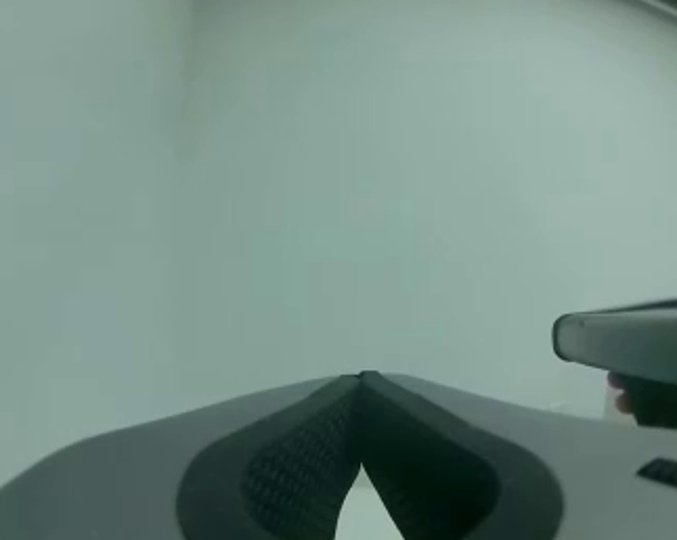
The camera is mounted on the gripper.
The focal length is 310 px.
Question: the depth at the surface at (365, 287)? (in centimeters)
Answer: approx. 109.0 centimeters

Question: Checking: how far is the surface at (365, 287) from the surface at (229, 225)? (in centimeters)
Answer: approx. 53.3 centimeters

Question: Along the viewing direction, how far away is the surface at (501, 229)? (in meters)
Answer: approx. 1.062 meters

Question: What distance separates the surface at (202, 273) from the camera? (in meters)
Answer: approx. 1.108 meters

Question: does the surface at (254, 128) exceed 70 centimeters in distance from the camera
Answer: yes

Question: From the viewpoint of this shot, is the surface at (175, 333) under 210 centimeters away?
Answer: yes

